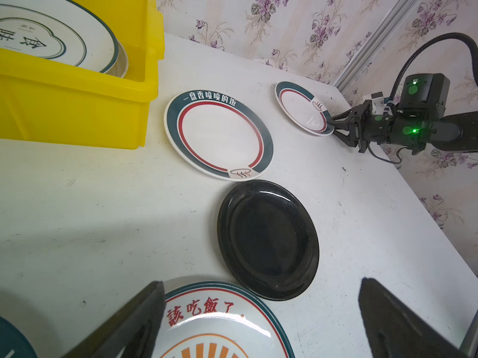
State which side of the image the yellow plastic bin near (x=49, y=101) should be moved toward to align with the gripper. Return JSON.
=> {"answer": "right"}
Imagine sliding the black plate near (x=266, y=230) to where the yellow plastic bin near (x=49, y=101) is: how far left/right, up/down and forward/back does it go, by the camera's axes? Report lengths in centimetres. Count right and down and forward as positive. Return JSON.
=> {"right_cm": -19.0, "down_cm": -13.1, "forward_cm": -10.6}
